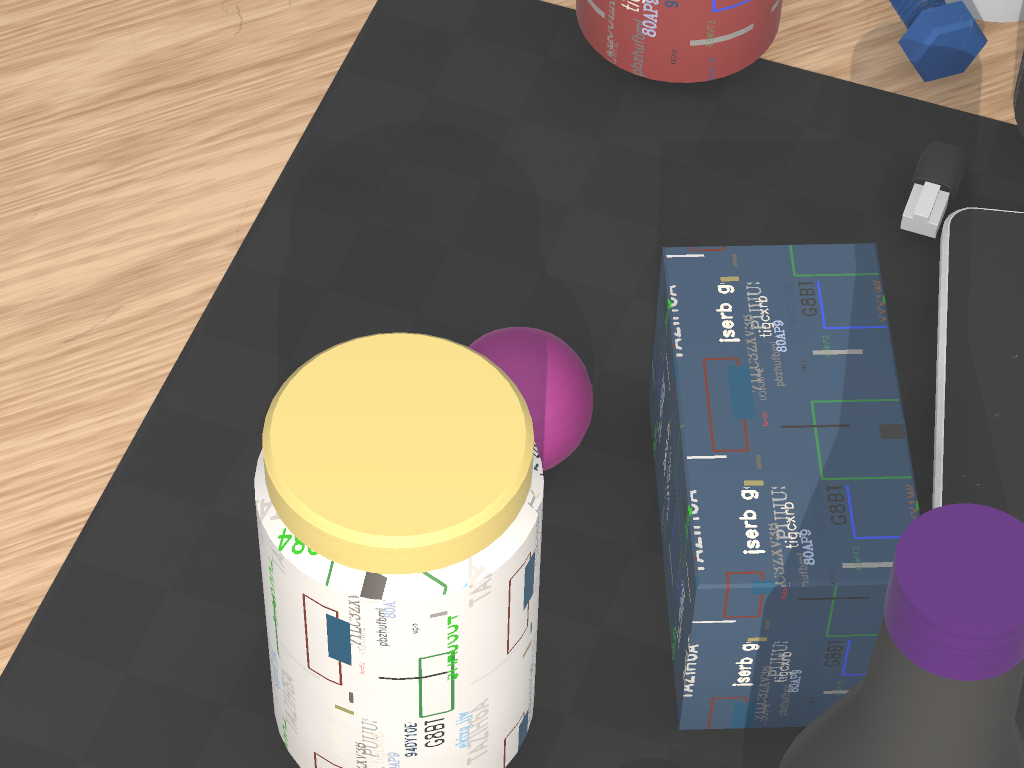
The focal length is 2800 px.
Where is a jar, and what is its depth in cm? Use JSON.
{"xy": [400, 556], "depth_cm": 67.0}
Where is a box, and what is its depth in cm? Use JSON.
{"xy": [775, 475], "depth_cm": 74.9}
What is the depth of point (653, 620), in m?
0.805
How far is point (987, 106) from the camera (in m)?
0.936
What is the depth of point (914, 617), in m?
0.534
